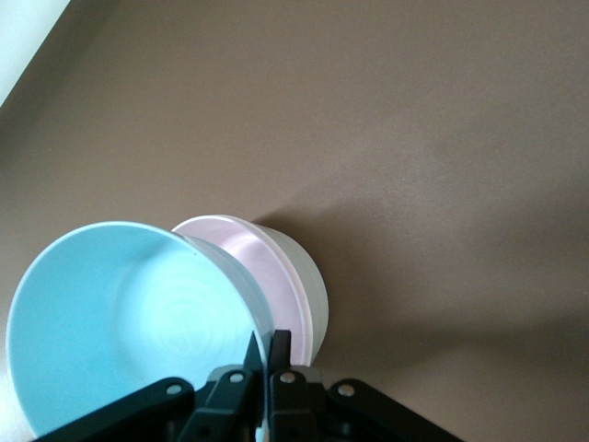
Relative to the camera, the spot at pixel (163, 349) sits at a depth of 7.0 inches.
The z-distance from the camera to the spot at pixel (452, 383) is 7.6 inches.
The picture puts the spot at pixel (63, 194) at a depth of 14.8 inches.
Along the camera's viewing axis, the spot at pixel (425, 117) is 7.6 inches out.
